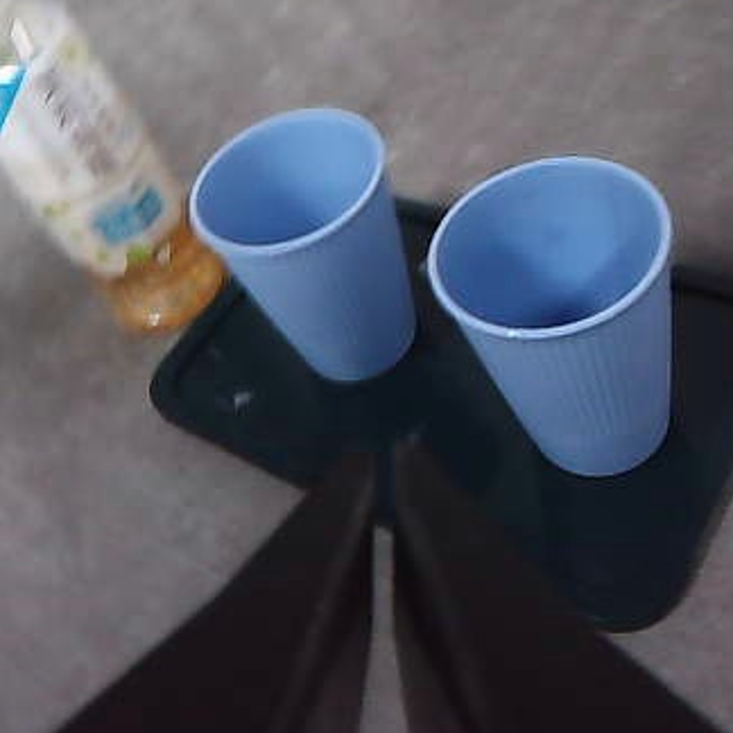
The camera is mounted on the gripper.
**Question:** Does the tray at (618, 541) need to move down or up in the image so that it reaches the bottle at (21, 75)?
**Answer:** up

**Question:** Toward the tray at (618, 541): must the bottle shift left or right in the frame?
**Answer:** right

